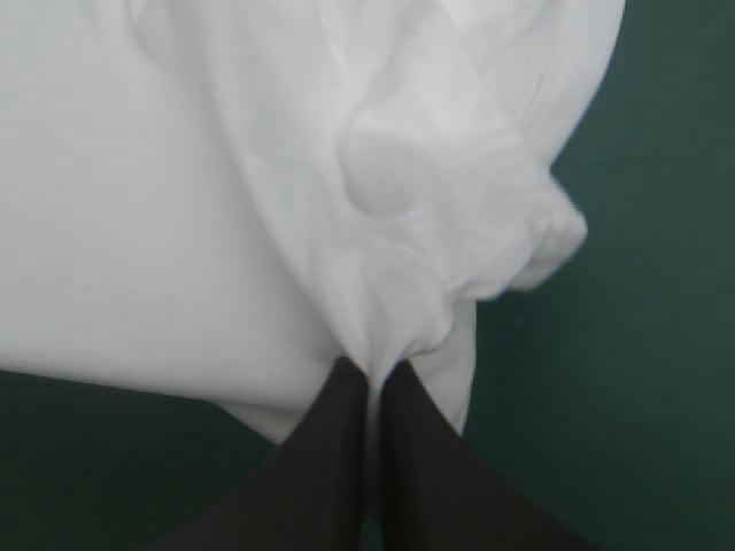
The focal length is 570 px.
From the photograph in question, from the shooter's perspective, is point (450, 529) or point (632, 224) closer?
point (450, 529)

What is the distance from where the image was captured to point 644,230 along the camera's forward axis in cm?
22.3

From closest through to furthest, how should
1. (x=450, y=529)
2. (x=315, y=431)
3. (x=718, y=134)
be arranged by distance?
(x=450, y=529)
(x=315, y=431)
(x=718, y=134)

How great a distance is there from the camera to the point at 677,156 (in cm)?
21.9

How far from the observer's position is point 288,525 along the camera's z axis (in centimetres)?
6.3

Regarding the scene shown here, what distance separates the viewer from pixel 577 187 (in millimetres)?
226

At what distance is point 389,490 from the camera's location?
3.52 inches

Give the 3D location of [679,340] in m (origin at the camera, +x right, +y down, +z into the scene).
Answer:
(0.122, 0.036, 0.224)

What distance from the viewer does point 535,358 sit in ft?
0.766

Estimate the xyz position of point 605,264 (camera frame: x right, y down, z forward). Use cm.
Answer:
(9.5, 0.6, 22.7)

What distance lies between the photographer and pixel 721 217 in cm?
21.7

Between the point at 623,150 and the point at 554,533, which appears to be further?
the point at 623,150

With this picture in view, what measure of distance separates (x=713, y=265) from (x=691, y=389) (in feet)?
0.162

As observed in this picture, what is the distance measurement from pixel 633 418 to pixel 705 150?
4.25 inches

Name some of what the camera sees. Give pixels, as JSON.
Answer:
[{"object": "T-shirt", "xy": [391, 230]}]

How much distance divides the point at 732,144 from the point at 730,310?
2.49 inches

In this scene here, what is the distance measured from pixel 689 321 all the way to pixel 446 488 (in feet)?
0.619

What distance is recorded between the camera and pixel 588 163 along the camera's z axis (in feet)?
0.738
